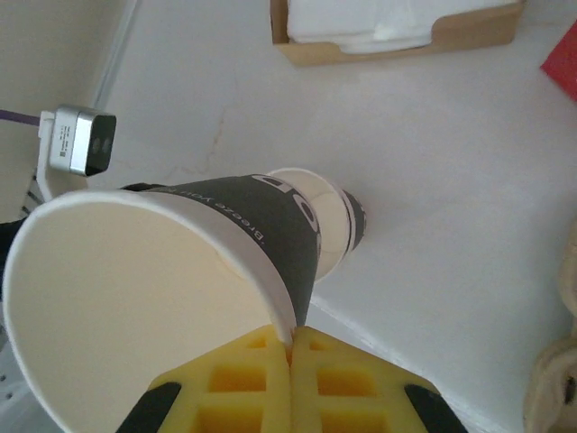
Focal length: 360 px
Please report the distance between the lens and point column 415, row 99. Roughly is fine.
34 cm from the camera.

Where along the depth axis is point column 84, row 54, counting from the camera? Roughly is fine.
Estimated at 54 cm.

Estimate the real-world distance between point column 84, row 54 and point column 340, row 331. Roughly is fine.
approx 55 cm

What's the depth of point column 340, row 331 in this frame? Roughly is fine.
Roughly 37 cm from the viewpoint.

